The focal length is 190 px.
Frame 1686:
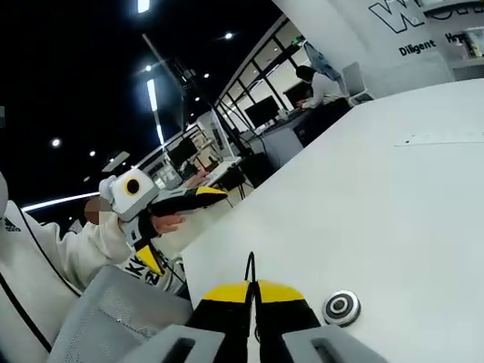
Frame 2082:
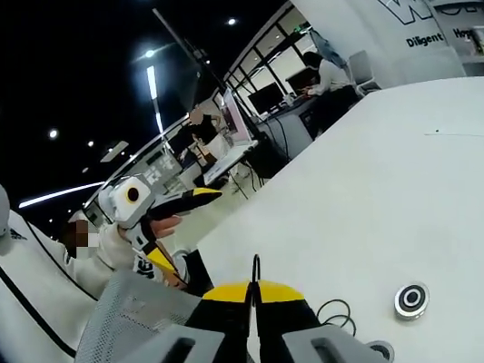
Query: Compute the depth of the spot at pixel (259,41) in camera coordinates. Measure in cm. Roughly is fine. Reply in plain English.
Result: The scene depth at the spot at pixel (259,41) is 343 cm.
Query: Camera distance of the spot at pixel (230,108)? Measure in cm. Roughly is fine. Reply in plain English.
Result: Relative to the camera, the spot at pixel (230,108) sits at a depth of 79 cm.
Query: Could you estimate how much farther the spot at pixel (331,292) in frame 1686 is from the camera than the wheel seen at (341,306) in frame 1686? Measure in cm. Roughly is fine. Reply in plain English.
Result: The depth gap between the wheel seen at (341,306) in frame 1686 and the farther spot at pixel (331,292) in frame 1686 is 4 cm.
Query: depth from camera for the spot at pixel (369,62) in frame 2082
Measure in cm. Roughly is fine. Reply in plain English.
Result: Measured from the camera, the spot at pixel (369,62) in frame 2082 is 144 cm away.
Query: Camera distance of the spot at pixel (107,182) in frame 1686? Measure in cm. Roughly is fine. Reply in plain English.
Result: The spot at pixel (107,182) in frame 1686 is at a depth of 26 cm.
